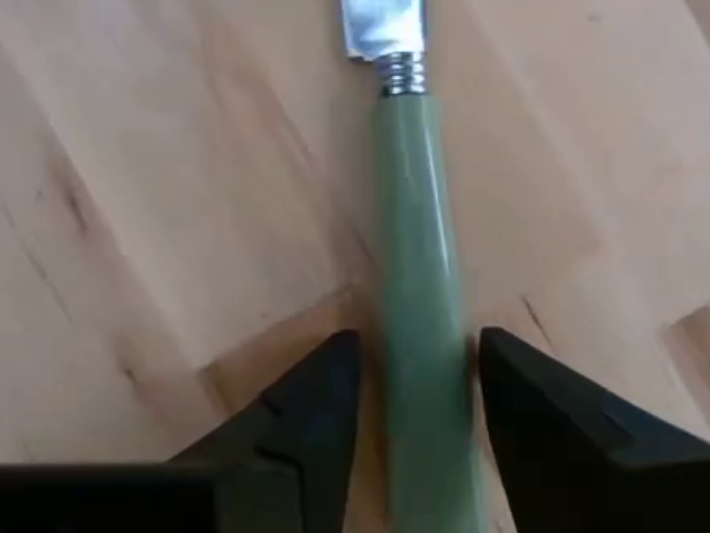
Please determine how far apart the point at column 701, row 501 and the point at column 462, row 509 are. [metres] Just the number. 0.068
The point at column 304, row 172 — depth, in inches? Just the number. 4.3
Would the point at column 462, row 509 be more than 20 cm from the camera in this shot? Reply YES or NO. NO
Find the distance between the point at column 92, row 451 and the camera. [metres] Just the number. 0.108
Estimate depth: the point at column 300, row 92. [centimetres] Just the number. 11.0
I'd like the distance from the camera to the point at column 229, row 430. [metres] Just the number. 0.065
